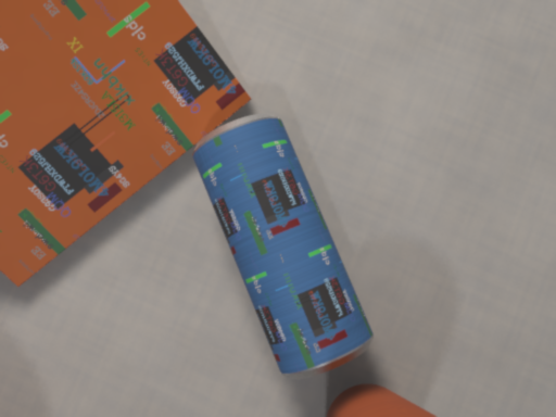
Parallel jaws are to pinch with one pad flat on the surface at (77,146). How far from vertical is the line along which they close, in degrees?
24
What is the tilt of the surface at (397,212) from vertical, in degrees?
90
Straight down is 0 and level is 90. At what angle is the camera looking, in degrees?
6
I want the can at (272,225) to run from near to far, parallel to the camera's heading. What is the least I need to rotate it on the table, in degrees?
23
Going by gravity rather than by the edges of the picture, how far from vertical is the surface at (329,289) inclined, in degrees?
60
